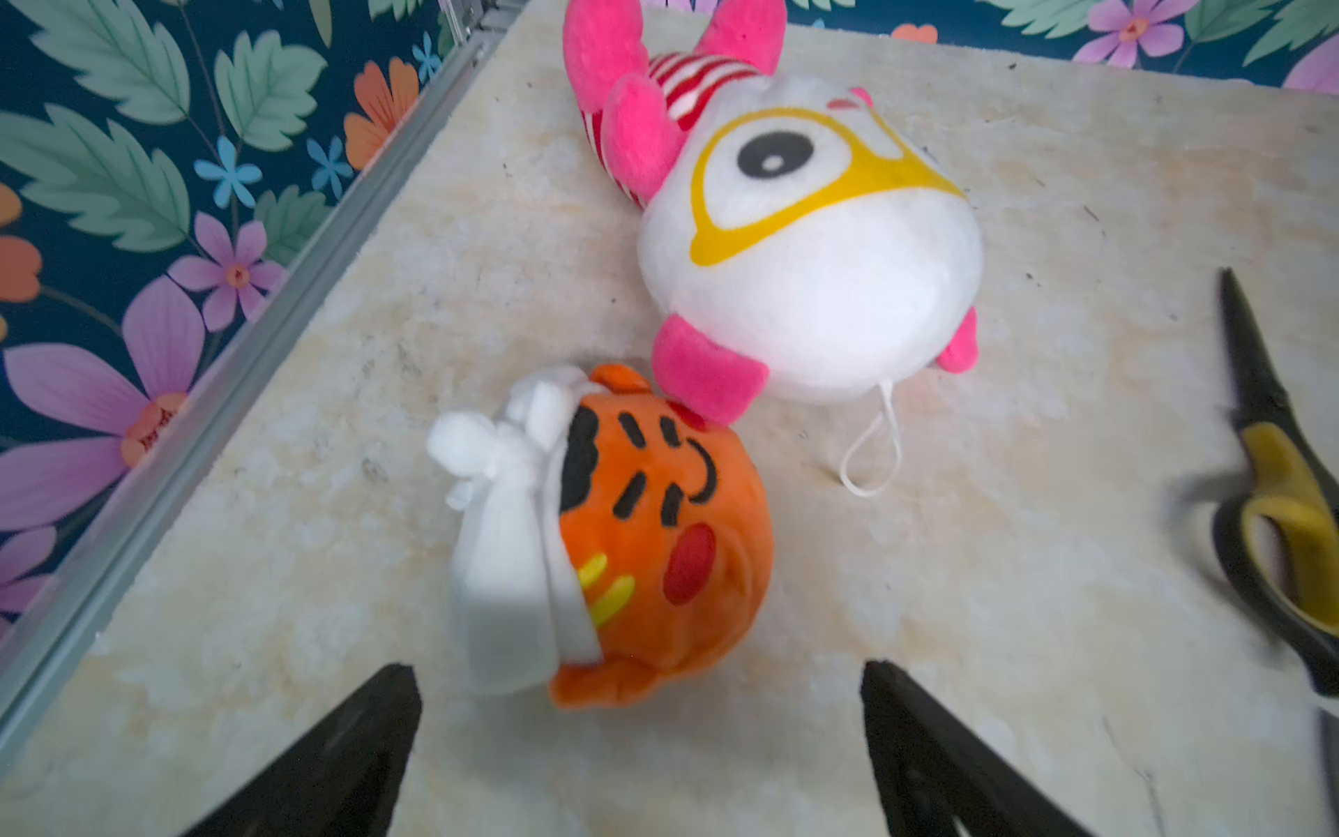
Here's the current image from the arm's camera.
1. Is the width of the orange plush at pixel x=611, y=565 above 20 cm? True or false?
false
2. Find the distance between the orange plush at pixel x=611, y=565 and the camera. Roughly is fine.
About 0.12 m.
